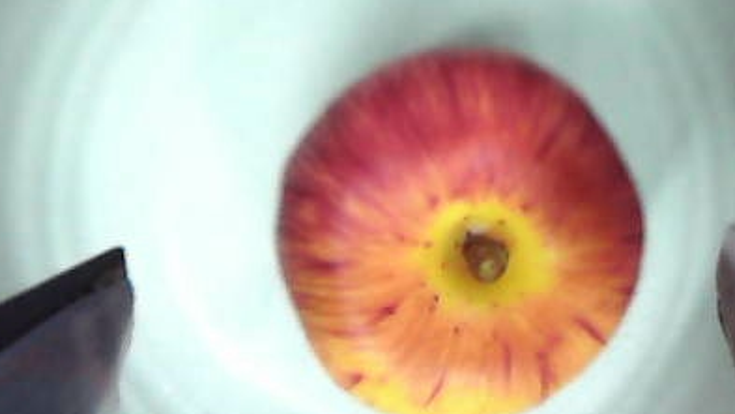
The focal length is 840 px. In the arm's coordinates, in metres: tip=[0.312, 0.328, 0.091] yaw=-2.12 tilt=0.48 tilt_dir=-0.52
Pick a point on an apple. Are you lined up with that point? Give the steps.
Apple: at (464, 235)
Going straight down, the gripper lands at: (433, 268)
Offset right in the image ≈ 0.005 m
Offset up in the image ≈ 0.005 m
Image right, in the arm's axes = (cos(yaw), sin(yaw)) = (cos(-2.12), sin(-2.12)) = (-0.522, -0.853)
Image up, in the arm's axes = (-sin(yaw), cos(yaw)) = (0.853, -0.522)
Move = offset right × image right + offset up × image up = 0.005 × (-0.522, -0.853) + 0.005 × (0.853, -0.522) = (0.002, -0.007) m
New position = tip + move = (0.312, 0.328) + (0.002, -0.007) = (0.314, 0.321) m
Distance to move = √(0.002² + (-0.007)²) = 0.007 m
Lined up (within 0.02 m)? 0.007 < 0.02, so yes
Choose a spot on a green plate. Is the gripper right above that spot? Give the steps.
Green plate: at (195, 0)
Going straight down, the gripper lands at: (433, 268)
Offset right in the image ≈ -0.060 m
Offset up in the image ≈ 0.060 m
Image right, in the arm's axes = (cos(yaw), sin(yaw)) = (cos(-2.12), sin(-2.12)) = (-0.522, -0.853)
Image up, in the arm's axes = (-sin(yaw), cos(yaw)) = (0.853, -0.522)
Move = offset right × image right + offset up × image up = -0.060 × (-0.522, -0.853) + 0.060 × (0.853, -0.522) = (0.082, 0.020) m
New position = tip + move = (0.312, 0.328) + (0.082, 0.020) = (0.394, 0.348) m
Distance to move = √(0.082² + 0.020²) = 0.084 m
Lined up (within 0.02 m)? 0.084 ≥ 0.02, so no
